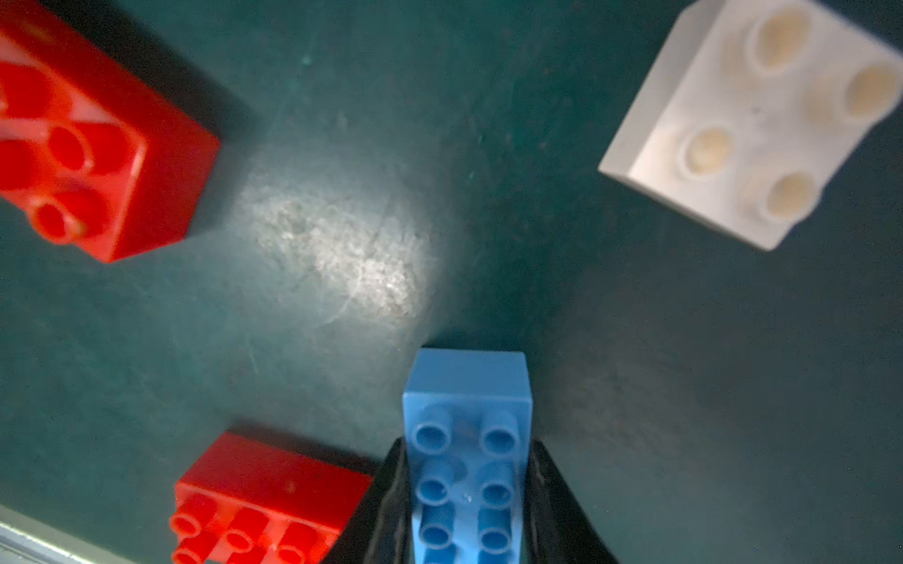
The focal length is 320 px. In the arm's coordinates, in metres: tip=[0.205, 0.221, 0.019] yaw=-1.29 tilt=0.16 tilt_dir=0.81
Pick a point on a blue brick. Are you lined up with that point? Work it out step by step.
Blue brick: at (468, 398)
Going straight down, the gripper lands at: (469, 462)
Offset right in the picture ≈ 0.000 m
Offset up in the picture ≈ 0.028 m
Picture right, in the arm's axes = (cos(yaw), sin(yaw)) = (cos(-1.29), sin(-1.29)) = (0.277, -0.961)
Picture up, in the arm's axes = (-sin(yaw), cos(yaw)) = (0.961, 0.277)
Move = offset right · picture right + offset up · picture up = 0.000 · (0.277, -0.961) + 0.028 · (0.961, 0.277) = (0.027, 0.008) m
New position = tip + move = (0.205, 0.221) + (0.027, 0.008) = (0.232, 0.229) m
Length of the move = √(0.027² + 0.008²) = 0.028 m
Lined up (within 0.02 m)? 0.028 ≥ 0.02, so no
